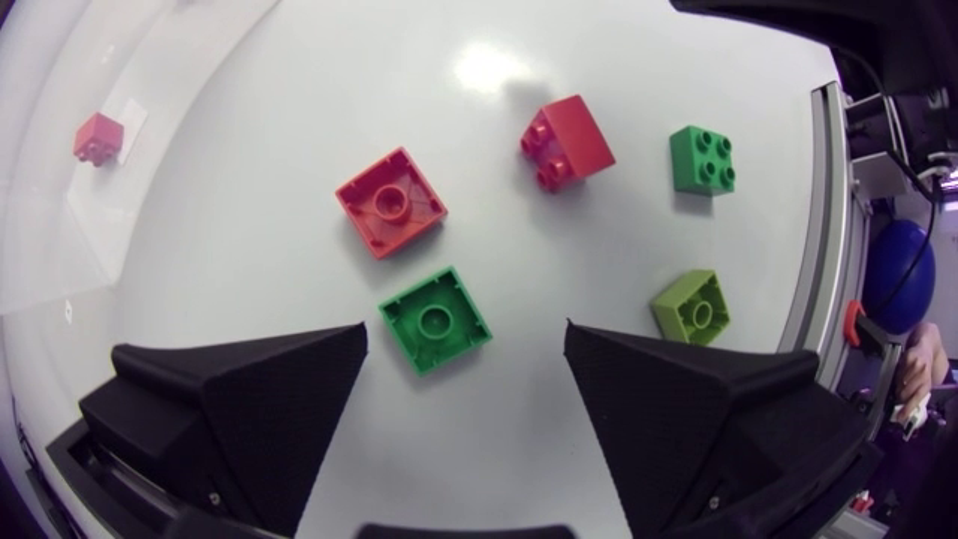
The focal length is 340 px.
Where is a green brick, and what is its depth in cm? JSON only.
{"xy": [434, 319], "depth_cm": 12.9}
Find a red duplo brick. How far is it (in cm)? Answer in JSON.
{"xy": [563, 141], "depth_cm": 11.9}
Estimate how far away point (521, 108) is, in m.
0.151
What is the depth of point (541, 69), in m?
0.152
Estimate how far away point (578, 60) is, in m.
0.154
